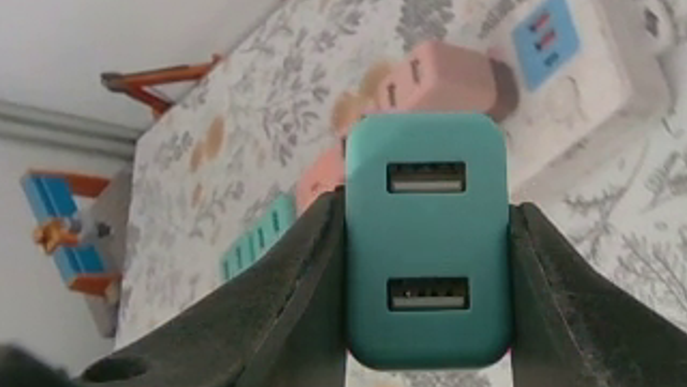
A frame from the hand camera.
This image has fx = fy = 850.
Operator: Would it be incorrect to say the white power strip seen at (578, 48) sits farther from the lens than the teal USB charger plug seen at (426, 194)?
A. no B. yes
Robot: A. no
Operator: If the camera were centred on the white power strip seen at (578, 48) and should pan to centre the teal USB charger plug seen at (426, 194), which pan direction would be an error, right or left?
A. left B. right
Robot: B. right
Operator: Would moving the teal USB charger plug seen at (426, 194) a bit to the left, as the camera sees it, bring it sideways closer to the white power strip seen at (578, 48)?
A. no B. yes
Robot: A. no
